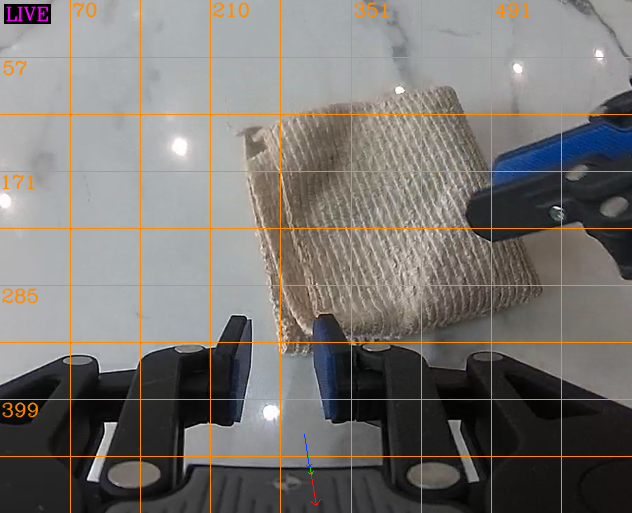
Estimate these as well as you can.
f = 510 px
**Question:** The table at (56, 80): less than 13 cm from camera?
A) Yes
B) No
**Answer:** B

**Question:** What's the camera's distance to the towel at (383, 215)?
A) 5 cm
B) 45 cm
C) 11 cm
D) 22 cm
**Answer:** D

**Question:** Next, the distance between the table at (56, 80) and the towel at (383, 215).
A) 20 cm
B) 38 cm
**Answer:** A

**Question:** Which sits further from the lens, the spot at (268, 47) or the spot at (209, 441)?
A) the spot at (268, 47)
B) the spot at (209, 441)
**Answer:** A

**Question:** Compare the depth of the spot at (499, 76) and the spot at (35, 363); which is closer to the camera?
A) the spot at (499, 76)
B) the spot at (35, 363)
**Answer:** B

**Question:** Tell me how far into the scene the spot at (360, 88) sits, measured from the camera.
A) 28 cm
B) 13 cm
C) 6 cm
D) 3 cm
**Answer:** A

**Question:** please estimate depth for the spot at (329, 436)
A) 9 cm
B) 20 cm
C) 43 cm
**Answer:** B

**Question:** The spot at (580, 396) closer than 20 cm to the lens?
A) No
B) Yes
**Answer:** B

